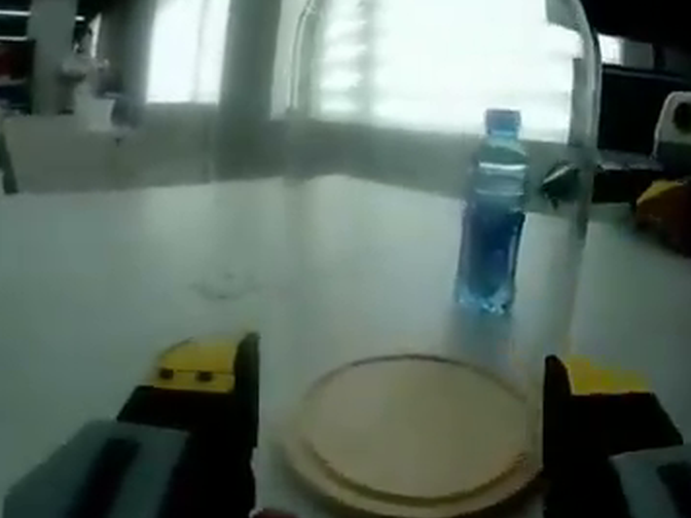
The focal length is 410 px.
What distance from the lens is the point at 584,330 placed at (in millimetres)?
369

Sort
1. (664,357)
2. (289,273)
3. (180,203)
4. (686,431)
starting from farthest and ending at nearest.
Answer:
(180,203) > (289,273) > (664,357) > (686,431)

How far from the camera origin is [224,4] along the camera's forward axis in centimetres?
241.4

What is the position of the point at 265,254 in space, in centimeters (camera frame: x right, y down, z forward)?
(-11.5, -0.4, 58.8)

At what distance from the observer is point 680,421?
0.698 feet

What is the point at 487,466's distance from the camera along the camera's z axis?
0.660 ft

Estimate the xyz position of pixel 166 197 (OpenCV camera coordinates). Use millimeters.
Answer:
(-423, -123, 898)

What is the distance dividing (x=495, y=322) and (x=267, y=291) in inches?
9.87

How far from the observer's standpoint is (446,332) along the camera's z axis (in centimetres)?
39.0

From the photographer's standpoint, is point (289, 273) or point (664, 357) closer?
point (664, 357)

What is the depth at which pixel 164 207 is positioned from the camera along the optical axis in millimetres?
816

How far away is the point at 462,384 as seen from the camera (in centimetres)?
28.1

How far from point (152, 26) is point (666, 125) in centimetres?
417.4

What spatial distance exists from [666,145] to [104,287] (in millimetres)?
596

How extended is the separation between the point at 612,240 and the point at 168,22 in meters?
3.709

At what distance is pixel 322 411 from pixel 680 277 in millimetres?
554

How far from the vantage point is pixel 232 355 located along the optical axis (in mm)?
108

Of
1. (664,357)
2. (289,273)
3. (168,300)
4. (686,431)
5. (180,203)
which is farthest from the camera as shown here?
(180,203)

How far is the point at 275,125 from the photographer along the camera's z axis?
7.419ft

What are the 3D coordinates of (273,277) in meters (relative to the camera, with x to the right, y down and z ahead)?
(-0.089, 0.025, 0.509)

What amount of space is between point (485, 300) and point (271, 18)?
2329 millimetres

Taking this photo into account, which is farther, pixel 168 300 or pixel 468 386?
pixel 168 300

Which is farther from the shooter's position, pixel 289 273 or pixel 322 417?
pixel 289 273
